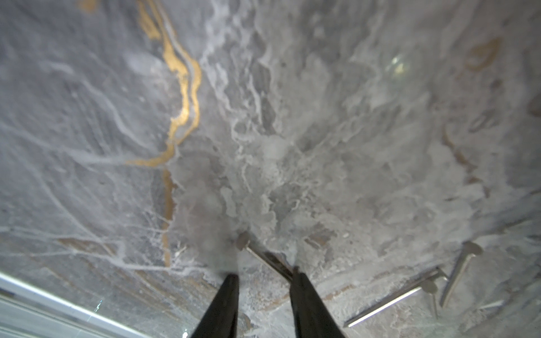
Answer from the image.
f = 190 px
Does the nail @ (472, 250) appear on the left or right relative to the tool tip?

Right, I think.

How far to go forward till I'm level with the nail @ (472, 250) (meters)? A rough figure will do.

0.01m ahead.

